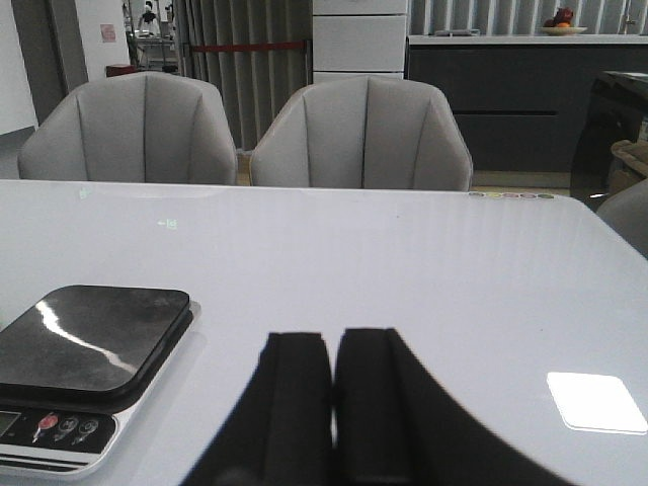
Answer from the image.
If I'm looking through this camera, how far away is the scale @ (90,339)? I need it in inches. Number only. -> 15.6
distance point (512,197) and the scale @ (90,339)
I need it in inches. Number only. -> 26.5
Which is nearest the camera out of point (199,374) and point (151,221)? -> point (199,374)
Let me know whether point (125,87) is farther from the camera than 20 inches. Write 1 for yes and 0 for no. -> 1
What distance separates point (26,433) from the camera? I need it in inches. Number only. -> 12.8
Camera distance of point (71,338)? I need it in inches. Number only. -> 15.7
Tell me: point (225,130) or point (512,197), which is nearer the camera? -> point (512,197)
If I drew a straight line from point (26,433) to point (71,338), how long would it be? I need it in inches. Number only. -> 3.4
